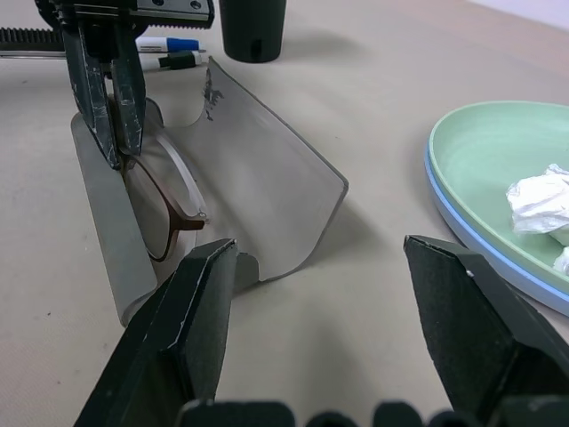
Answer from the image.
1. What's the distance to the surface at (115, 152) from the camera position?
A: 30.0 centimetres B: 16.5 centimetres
B
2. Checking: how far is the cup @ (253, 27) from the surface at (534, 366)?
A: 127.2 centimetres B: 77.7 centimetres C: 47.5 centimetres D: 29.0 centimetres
D
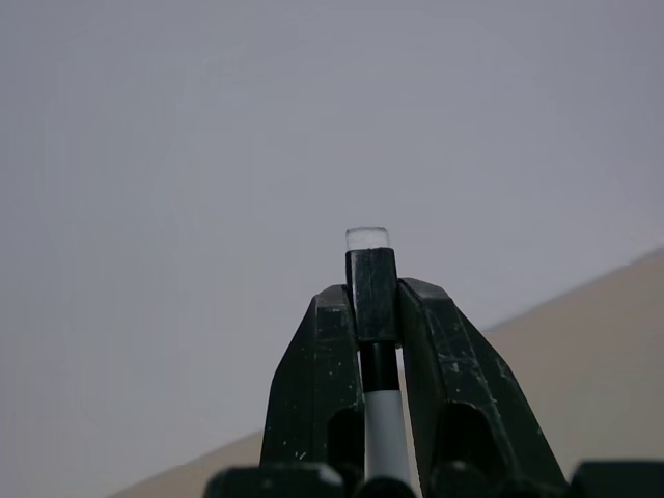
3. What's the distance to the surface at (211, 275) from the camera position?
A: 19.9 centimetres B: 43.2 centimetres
B
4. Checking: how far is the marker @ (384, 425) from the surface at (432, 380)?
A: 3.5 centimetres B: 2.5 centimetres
B
